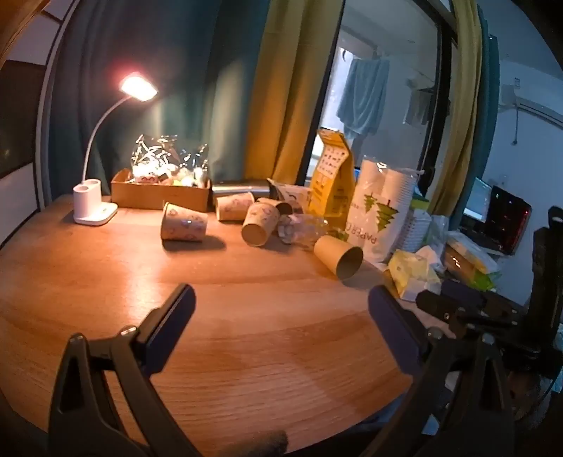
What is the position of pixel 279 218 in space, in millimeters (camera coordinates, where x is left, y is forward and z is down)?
(-1, 480, -21)

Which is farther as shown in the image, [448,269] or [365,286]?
[448,269]

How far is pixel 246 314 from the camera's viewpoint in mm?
266

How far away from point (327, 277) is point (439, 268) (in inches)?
13.25

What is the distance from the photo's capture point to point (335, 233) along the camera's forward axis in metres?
0.553

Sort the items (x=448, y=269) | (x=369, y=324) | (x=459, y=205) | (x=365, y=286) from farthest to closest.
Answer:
(x=459, y=205) → (x=448, y=269) → (x=365, y=286) → (x=369, y=324)

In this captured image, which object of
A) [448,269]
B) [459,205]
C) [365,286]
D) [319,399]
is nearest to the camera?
[319,399]

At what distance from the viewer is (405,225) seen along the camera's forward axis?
473mm

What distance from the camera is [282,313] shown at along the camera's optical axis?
283 mm

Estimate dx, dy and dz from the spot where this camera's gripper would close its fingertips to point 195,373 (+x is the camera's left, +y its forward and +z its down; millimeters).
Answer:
(85, 41, 113)

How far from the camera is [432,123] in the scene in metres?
0.922

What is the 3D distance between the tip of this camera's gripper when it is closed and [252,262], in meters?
0.256

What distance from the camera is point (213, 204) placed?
0.540 metres

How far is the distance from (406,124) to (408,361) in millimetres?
2344

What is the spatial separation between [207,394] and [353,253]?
13.06 inches

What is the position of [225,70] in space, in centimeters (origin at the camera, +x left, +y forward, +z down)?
(13.2, 41.5, -38.9)

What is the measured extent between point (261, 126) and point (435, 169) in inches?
42.82

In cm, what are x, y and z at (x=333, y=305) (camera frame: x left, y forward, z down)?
(-8.4, 31.5, 12.1)

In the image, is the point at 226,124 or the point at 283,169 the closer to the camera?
the point at 226,124

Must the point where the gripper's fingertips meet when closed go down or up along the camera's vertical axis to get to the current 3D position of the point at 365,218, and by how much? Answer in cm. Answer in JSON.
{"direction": "up", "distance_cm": 5.8}

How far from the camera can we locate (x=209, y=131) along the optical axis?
21.19 inches

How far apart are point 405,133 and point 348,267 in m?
2.053

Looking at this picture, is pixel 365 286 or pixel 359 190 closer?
pixel 365 286

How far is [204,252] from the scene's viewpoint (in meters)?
0.372

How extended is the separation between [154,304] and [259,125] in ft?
1.565

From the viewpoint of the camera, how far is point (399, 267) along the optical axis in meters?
0.392

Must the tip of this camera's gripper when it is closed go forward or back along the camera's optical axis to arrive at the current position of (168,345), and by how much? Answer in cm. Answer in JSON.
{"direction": "back", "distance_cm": 5.4}
